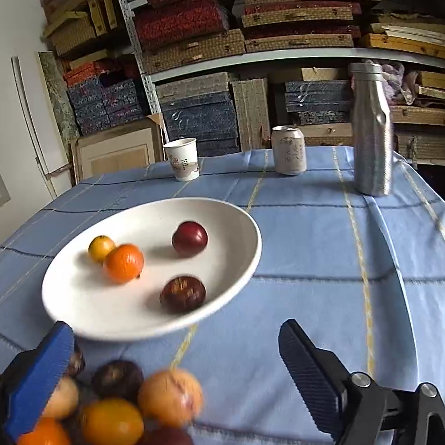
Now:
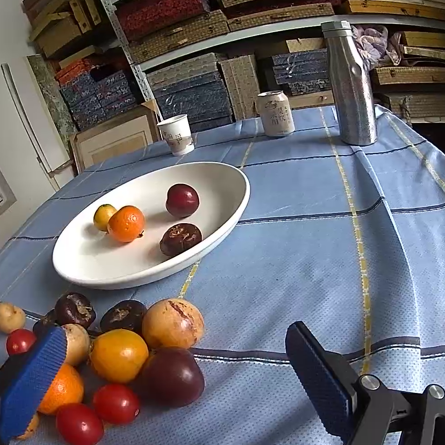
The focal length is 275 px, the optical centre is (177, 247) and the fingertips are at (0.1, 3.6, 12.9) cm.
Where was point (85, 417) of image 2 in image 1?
out of view
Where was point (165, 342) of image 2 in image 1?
[162, 418]
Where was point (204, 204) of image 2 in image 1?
[210, 249]
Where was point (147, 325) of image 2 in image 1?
[144, 400]
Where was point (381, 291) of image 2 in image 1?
[386, 374]
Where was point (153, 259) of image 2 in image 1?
[150, 311]
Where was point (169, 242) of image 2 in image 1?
[170, 297]
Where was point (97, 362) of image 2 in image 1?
[88, 429]
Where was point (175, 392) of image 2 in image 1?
out of view
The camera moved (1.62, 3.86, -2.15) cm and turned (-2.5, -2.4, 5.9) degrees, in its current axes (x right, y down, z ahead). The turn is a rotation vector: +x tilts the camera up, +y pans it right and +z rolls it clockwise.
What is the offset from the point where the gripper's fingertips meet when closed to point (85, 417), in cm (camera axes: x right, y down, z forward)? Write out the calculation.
In image 1: out of view, so can't triangulate
Depth ≈ 14.1 cm
Right of the camera ≈ -5.8 cm
Down from the camera ≈ 10.6 cm
Offset = (right, down, depth) - fingertips = (-5.8, 10.6, 14.1) - (0.1, 3.6, 12.9) = (-5.9, 7.0, 1.2) cm
Between the fingers? no
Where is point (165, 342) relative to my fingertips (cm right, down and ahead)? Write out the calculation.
In image 1: (162, 418)
Lens distortion: too large to triangulate
Depth ≈ 17.6 cm
Right of the camera ≈ -0.8 cm
Down from the camera ≈ 6.4 cm
Offset = (right, down, depth) - fingertips = (-0.8, 6.4, 17.6) - (0.1, 3.6, 12.9) = (-0.9, 2.8, 4.7) cm
Between the fingers? no
